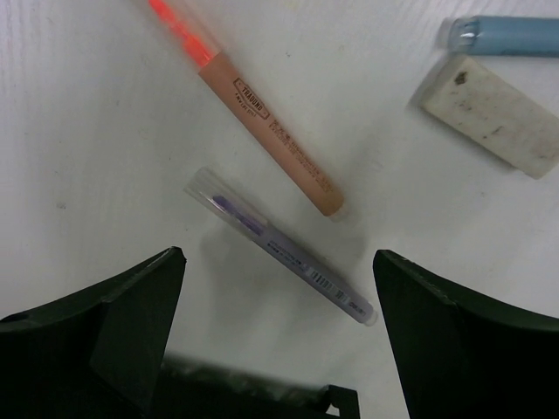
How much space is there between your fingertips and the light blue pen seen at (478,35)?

10.7 cm

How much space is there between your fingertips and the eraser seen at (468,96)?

9.3 cm

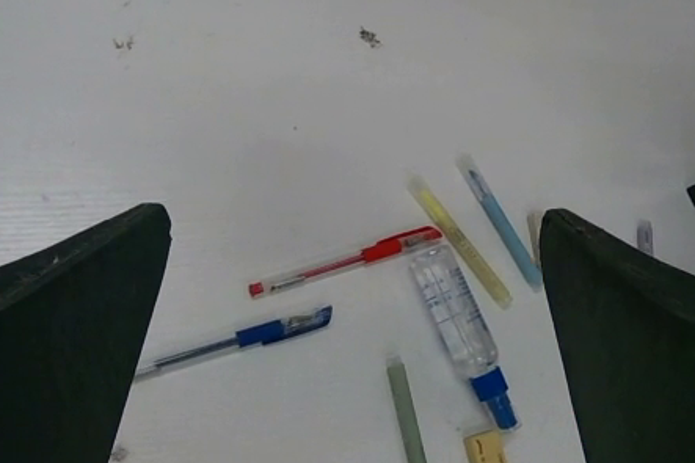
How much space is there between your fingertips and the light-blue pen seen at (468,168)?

36.8 cm

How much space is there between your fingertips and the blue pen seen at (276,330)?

26.9 cm

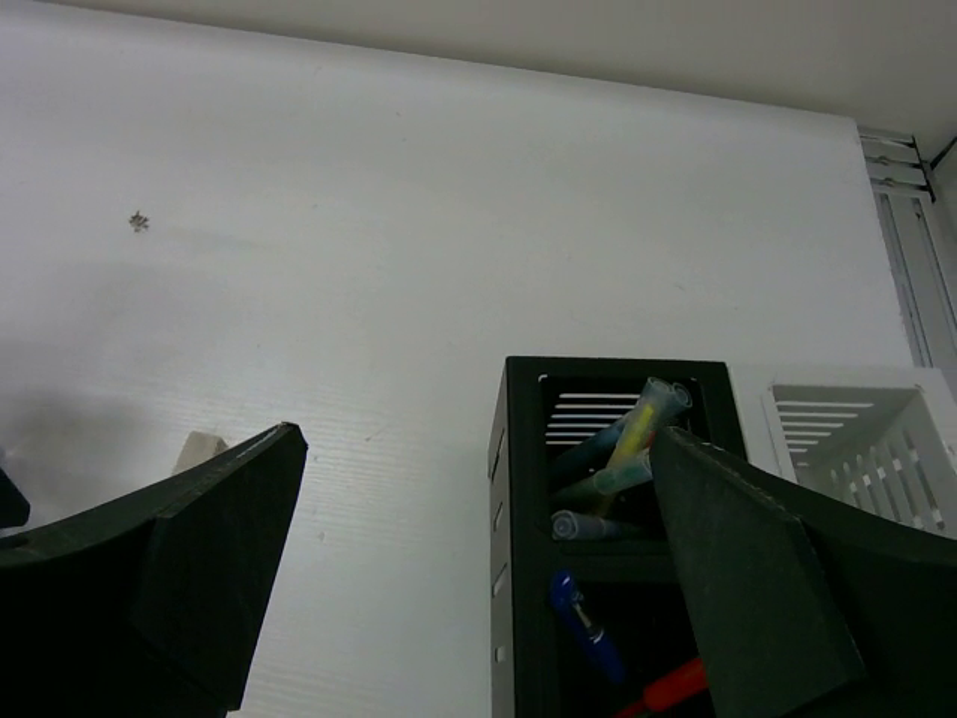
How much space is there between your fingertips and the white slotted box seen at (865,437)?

26.8 cm

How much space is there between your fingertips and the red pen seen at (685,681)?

15.4 cm

